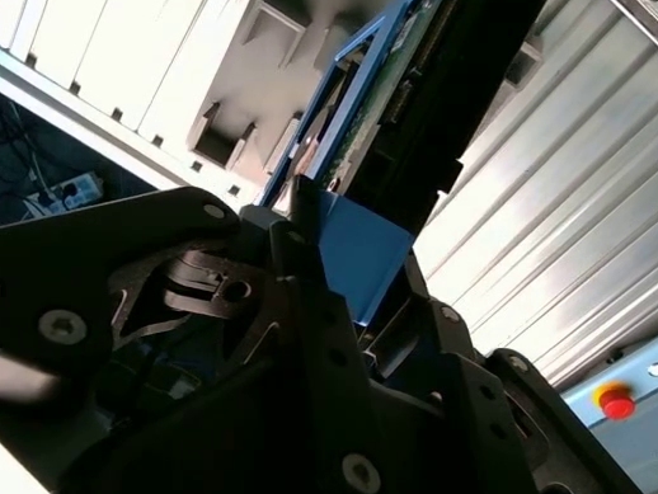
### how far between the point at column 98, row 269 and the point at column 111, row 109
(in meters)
0.40

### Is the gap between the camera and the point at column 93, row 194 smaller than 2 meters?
yes

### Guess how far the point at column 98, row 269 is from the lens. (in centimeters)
8

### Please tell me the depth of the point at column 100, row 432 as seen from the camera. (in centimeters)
7

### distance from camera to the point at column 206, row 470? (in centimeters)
6

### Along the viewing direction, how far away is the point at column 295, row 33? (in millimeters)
371

